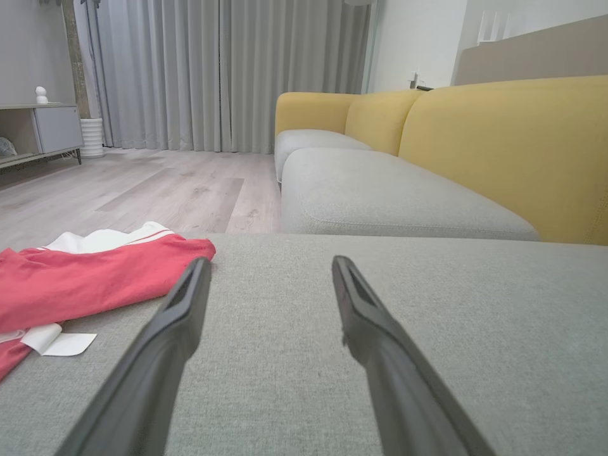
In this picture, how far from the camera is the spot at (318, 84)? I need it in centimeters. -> 353.4 cm.
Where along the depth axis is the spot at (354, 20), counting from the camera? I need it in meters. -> 3.355 m.
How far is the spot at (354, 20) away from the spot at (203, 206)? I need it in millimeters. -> 2841 mm.
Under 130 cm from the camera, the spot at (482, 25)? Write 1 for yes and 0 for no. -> 0
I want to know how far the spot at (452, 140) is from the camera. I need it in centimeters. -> 124.7 cm.
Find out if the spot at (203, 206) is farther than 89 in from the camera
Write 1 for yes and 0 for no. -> 0
